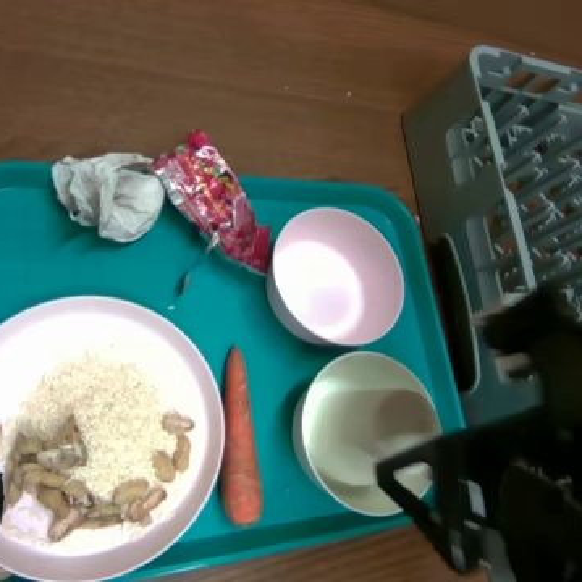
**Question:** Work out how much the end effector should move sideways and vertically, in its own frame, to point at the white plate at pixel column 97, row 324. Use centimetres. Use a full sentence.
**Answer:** It's 11.3 cm to the left and 11.8 cm down in the gripper's frame.

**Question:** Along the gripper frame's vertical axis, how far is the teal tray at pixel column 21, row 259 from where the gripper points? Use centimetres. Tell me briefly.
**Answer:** Move 7.8 cm down.

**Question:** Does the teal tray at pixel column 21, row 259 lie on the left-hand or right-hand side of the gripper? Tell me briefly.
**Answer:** My answer: left.

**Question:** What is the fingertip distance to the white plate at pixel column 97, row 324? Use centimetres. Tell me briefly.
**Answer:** Looks like 31.0 cm.

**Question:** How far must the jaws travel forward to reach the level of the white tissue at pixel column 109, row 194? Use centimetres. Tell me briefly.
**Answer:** The white tissue at pixel column 109, row 194: 29.4 cm.

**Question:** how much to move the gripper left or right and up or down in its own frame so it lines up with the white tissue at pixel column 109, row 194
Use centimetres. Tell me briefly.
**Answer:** Shift 10.2 cm to the left and 3.0 cm down.

